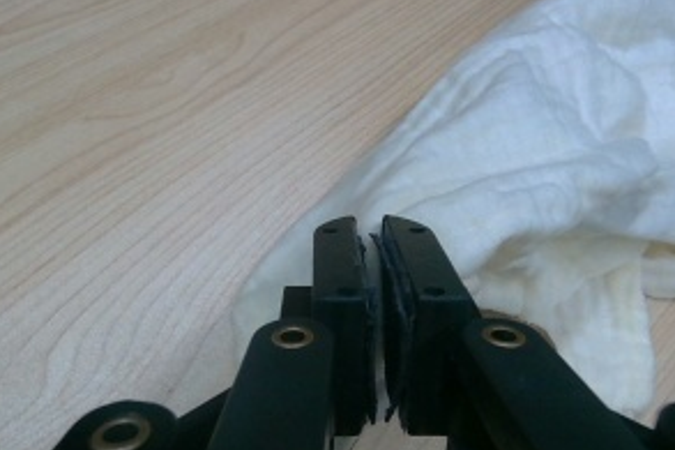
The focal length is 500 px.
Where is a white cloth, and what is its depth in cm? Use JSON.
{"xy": [560, 188], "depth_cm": 15.7}
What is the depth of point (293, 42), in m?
0.22
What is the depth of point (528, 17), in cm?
19.6
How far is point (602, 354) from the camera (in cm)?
16.0
